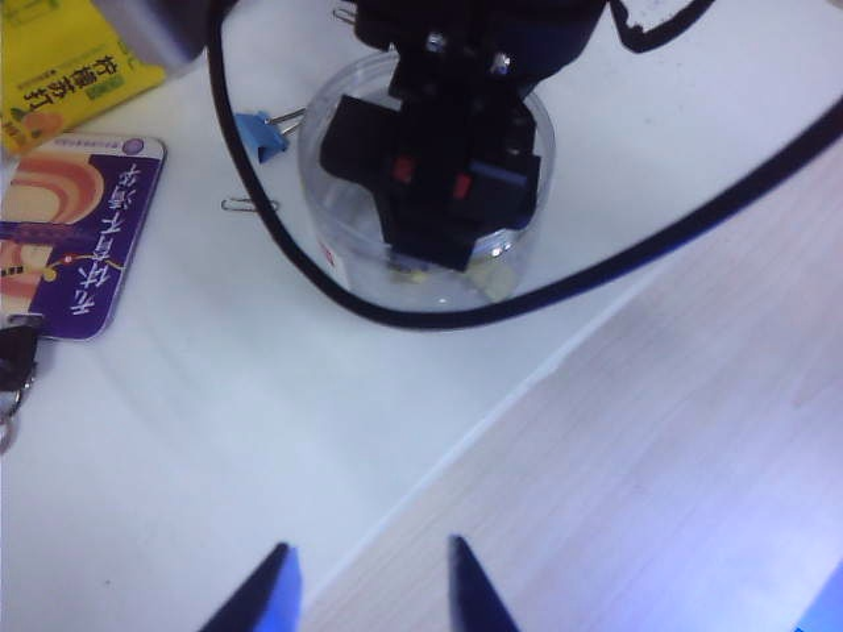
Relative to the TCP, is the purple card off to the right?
No

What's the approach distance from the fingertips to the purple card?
0.214 m

